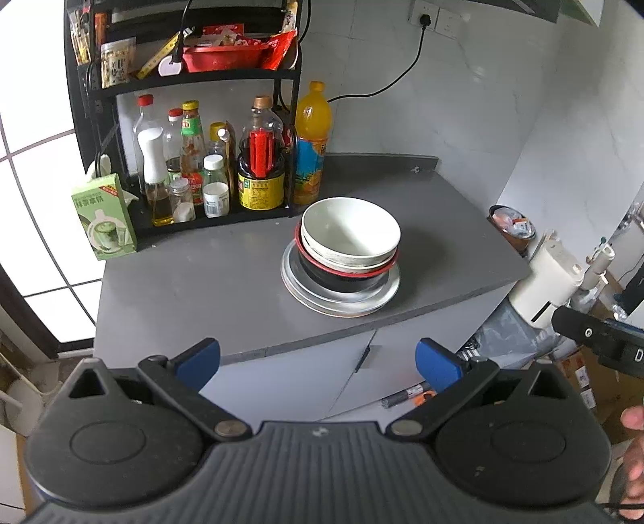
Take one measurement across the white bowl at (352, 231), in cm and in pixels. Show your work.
Physical span ≈ 15.4 cm
Edge pixels: (302, 223), (399, 241)
Apparent span = sqrt((399 - 302)^2 + (241 - 223)^2) = 99 px
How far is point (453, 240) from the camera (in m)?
0.707
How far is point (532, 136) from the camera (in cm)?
100.8
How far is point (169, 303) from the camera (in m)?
0.481
